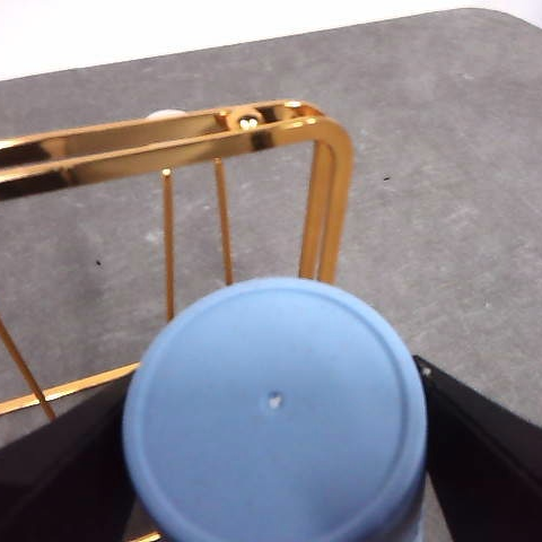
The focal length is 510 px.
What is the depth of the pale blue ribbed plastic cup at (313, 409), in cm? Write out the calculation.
Physical size ~ 5.5 cm
Edge pixels: (125, 409), (424, 409)
Apparent size = 424 - 125 = 299 px
Distance from the camera = focal length * physical size / apparent size = 510 * 5.5 / 299 = 9.4 cm
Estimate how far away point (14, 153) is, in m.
0.108
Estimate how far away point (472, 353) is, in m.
0.302
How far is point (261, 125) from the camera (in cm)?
13.2
